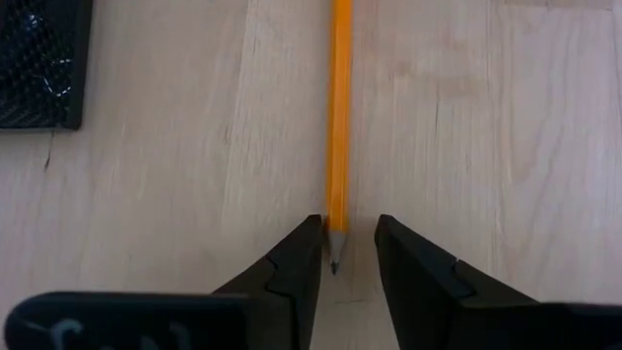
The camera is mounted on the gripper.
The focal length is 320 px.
<question>What's the z-distance of the surface at (105, 17) from the camera? Give it in metres.</question>
<answer>0.104</answer>
<question>Does the surface at (153, 167) sit beyond the 0.17 meters mark from the camera? Reply YES or NO.</question>
<answer>NO.</answer>
<question>Compute the depth of the surface at (203, 32) in camera coordinates. Give it in metres.</question>
<answer>0.103</answer>
